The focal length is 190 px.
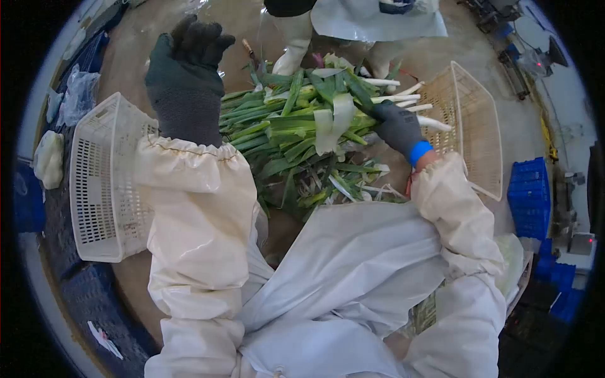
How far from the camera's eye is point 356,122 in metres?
0.385

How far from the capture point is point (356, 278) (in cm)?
34.0

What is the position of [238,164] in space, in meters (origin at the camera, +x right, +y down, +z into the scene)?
(-0.068, -0.026, 0.177)

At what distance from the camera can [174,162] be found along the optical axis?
4.73 inches

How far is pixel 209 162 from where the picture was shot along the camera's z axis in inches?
5.34

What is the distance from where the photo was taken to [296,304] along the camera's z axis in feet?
1.076

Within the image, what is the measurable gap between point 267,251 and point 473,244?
2.168 ft

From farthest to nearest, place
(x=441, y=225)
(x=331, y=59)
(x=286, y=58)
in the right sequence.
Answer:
(x=286, y=58), (x=331, y=59), (x=441, y=225)

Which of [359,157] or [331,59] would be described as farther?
[359,157]

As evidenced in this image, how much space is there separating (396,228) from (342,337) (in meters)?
0.249

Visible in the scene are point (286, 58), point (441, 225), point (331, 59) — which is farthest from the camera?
point (286, 58)

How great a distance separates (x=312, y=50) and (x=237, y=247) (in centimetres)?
96.3

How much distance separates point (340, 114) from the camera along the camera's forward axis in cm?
35.2

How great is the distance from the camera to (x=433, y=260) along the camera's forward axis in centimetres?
31.3

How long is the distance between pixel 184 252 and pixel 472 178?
3.979ft

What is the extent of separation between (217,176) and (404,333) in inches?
34.13

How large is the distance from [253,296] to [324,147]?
1.208 ft

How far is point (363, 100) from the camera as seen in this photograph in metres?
0.510

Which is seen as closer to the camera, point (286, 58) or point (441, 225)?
point (441, 225)

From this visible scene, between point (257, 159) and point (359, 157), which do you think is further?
point (359, 157)

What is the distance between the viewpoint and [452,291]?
196 millimetres

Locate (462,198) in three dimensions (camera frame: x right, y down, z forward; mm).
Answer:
(241, 11, 230)

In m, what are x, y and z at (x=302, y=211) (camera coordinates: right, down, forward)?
(-0.023, 0.080, 0.741)
